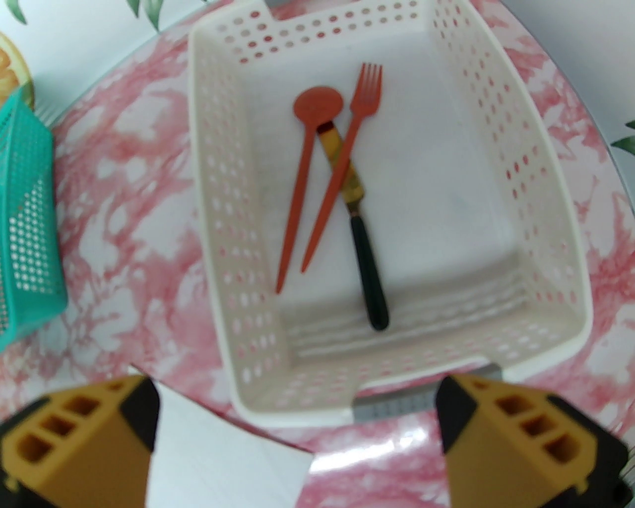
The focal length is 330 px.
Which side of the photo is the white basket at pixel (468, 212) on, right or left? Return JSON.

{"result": "right"}

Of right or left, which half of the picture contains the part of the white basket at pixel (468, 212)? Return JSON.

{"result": "right"}

